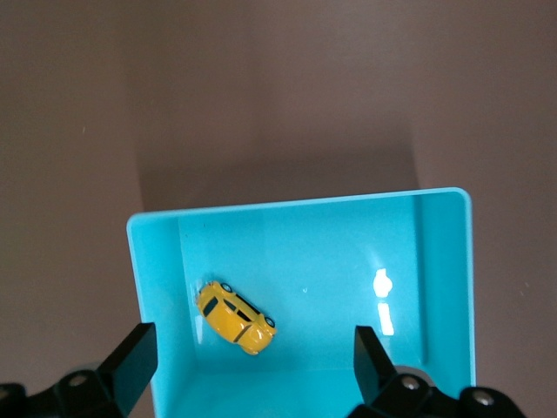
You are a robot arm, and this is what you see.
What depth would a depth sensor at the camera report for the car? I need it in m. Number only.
0.394

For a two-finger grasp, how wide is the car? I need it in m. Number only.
0.048

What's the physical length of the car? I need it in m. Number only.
0.103

